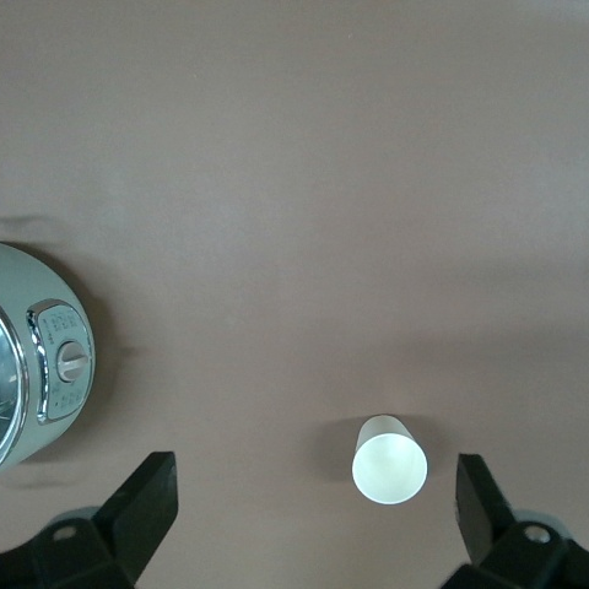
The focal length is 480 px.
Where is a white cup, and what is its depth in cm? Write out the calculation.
Position in the image: (389, 463)
Endpoints: (389, 416), (389, 503)
Apparent size = 503 − 416 = 87 px
Real size ≈ 9.4 cm
Depth = focal length × real size / apparent size = 480 × 9.4 / 87 = 51.9 cm
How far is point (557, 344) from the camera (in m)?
0.559
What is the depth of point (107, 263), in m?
0.546
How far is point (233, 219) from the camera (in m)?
0.541
